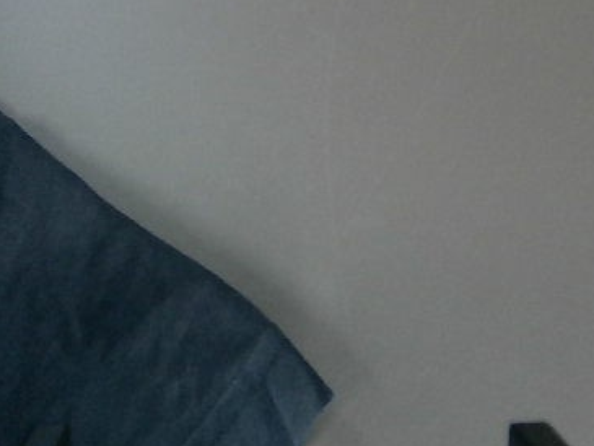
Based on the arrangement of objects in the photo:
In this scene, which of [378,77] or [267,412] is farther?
[378,77]

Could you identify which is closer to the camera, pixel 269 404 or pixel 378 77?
pixel 269 404

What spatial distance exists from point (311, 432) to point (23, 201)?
11.8cm

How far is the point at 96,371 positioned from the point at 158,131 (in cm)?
8.2

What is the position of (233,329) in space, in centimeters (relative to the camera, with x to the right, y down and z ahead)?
(-1.9, 3.1, 22.0)

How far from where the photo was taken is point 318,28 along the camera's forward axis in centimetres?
26.2

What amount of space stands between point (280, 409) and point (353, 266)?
4.8 centimetres

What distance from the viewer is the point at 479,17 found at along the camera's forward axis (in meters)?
0.258

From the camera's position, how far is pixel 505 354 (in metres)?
0.218

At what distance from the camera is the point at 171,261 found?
231 mm

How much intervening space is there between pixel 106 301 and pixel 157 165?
0.158 feet

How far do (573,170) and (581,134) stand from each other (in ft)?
0.042

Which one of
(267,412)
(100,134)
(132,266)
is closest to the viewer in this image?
(267,412)

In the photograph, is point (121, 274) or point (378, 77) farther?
point (378, 77)

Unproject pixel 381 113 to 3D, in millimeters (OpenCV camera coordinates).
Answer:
(28, -36, 248)

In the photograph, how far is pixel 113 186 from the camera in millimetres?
243

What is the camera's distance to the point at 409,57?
0.255 m

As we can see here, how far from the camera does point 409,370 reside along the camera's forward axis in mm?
219

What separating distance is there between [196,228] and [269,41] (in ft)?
0.242

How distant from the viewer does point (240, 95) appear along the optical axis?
0.836 ft

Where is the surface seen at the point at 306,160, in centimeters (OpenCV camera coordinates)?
(0.3, -2.0, 24.4)

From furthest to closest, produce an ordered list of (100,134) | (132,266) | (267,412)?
(100,134) > (132,266) > (267,412)

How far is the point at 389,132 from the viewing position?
246mm
